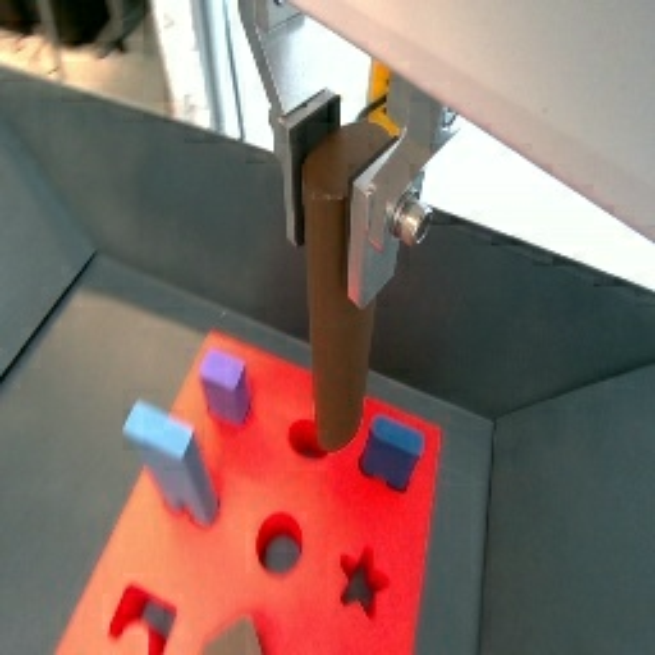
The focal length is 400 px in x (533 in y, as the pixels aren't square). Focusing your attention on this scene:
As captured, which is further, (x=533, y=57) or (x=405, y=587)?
(x=405, y=587)

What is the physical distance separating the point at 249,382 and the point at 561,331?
0.921 feet

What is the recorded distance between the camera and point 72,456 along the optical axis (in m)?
0.38

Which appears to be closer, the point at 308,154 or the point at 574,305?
the point at 308,154

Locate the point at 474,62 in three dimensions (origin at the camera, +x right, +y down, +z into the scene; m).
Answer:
(0.026, -0.033, 0.066)

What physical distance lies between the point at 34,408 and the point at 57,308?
9.7cm

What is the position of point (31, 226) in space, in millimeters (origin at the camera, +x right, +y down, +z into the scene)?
(-329, -86, 451)

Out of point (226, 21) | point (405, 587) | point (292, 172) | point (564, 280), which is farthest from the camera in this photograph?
point (226, 21)

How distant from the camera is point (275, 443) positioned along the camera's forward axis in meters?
0.34

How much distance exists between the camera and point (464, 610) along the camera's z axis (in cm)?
33.5

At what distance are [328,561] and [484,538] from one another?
0.16 metres

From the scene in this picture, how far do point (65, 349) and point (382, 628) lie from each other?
0.38 meters

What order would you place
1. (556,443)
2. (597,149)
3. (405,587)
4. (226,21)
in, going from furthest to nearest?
(226,21) > (556,443) > (405,587) > (597,149)

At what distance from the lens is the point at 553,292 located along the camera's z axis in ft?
1.10

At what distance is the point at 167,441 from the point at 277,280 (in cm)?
21.7

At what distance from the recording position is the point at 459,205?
379 mm

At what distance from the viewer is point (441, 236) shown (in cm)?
34.8

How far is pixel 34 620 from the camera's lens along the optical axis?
318mm

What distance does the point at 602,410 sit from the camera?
13.25 inches

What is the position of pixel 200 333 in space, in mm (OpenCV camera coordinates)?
(-134, 6, 449)

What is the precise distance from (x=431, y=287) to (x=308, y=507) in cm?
18.6

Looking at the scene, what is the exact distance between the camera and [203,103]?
0.41 metres
